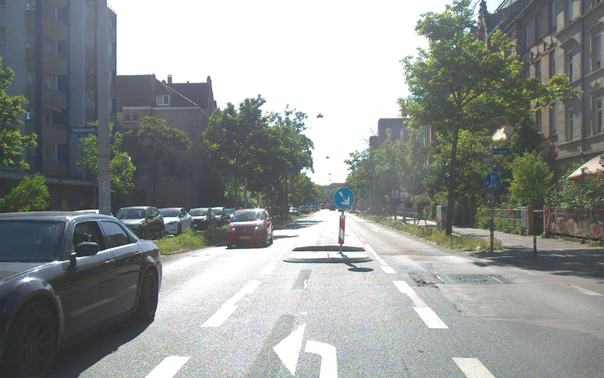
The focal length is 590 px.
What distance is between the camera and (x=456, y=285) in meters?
10.8

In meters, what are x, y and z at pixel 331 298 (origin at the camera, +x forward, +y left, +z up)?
(9.48, -0.48, -1.68)

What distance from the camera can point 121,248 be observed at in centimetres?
718

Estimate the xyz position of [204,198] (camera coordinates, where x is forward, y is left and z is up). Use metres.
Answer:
(72.21, 11.99, -1.08)

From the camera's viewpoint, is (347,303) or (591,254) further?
(591,254)

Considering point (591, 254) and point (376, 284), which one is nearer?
point (376, 284)

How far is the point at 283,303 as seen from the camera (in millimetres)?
9087

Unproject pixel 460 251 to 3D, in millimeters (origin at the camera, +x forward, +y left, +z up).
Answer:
(19862, -5390, -2026)

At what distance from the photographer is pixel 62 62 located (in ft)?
161

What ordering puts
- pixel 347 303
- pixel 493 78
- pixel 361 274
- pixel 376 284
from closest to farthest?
1. pixel 347 303
2. pixel 376 284
3. pixel 361 274
4. pixel 493 78

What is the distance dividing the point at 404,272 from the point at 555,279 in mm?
3051

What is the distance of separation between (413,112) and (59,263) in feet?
63.6

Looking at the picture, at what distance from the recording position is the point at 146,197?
72.6 meters

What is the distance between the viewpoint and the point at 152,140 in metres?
60.8

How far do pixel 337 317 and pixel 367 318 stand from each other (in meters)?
0.40

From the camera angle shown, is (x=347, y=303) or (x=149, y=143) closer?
(x=347, y=303)

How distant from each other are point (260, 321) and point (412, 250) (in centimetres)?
1342

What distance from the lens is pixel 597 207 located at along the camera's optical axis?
69.0 ft

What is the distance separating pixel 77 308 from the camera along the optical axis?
5682 millimetres

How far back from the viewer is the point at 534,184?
32552 mm

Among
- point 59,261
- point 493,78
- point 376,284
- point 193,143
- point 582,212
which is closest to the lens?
point 59,261

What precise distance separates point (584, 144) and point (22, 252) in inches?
1392

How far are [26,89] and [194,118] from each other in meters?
28.4
